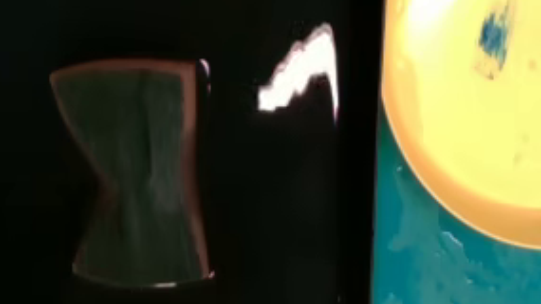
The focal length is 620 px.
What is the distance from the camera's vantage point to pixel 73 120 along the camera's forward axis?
255mm

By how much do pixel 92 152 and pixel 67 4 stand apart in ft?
0.205

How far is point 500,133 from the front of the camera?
28.2 cm

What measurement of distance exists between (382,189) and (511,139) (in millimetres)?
66

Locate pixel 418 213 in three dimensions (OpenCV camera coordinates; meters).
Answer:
(0.071, 0.029, 0.290)

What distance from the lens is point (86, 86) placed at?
250mm

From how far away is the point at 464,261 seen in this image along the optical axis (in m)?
0.294

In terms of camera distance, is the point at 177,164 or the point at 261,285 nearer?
the point at 177,164

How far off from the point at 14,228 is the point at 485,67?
220 millimetres

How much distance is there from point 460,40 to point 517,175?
2.77 inches

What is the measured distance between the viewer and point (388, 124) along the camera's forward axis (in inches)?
11.04

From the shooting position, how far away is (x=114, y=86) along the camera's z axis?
24.9 cm

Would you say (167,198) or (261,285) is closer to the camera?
(167,198)

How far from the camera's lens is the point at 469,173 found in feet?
0.930

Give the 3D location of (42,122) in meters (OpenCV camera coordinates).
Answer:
(-0.093, -0.011, 0.276)

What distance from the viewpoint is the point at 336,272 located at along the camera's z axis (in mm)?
290

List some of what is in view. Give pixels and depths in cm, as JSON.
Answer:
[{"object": "green sponge", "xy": [135, 171], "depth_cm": 25.7}]
